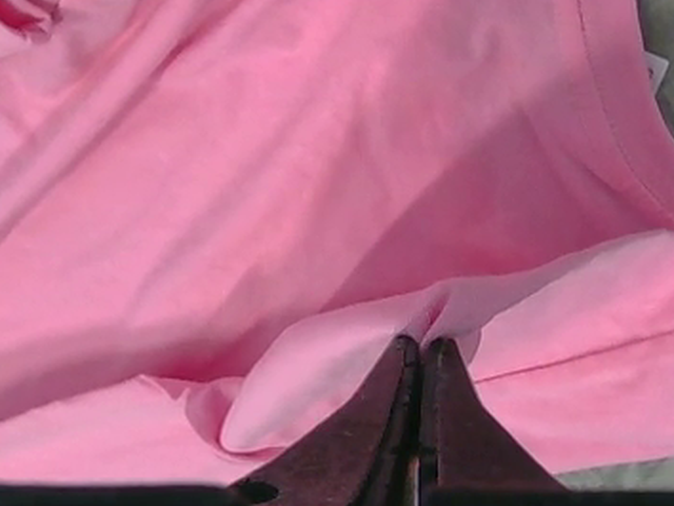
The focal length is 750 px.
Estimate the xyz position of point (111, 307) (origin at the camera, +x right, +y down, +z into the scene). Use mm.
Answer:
(-100, 25, 356)

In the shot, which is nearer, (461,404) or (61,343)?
(461,404)

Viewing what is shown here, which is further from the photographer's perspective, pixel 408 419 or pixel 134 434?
pixel 134 434

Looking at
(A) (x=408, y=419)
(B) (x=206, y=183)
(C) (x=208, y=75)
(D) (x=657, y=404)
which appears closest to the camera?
(A) (x=408, y=419)

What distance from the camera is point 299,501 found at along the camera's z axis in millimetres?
72

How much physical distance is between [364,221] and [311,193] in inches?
0.90

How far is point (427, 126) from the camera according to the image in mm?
255

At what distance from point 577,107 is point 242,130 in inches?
4.83

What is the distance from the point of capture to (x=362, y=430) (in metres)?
0.095

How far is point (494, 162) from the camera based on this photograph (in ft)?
0.825

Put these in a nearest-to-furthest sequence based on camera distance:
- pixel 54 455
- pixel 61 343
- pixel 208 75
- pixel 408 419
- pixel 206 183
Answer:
pixel 408 419 → pixel 208 75 → pixel 206 183 → pixel 61 343 → pixel 54 455

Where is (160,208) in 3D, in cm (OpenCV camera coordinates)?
(-7.0, -1.8, 31.7)

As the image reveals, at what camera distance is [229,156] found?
0.292 metres

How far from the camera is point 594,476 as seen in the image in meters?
0.298

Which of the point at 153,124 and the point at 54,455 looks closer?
the point at 153,124

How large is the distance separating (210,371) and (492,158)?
0.172 meters

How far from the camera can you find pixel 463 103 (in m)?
0.246

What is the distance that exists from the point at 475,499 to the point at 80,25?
23.1 cm

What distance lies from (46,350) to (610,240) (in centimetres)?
28.1

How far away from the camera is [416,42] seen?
0.242 m

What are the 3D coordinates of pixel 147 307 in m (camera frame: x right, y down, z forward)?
(-0.083, 0.024, 0.348)

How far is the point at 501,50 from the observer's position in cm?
23.2

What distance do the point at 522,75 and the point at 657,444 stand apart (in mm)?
142
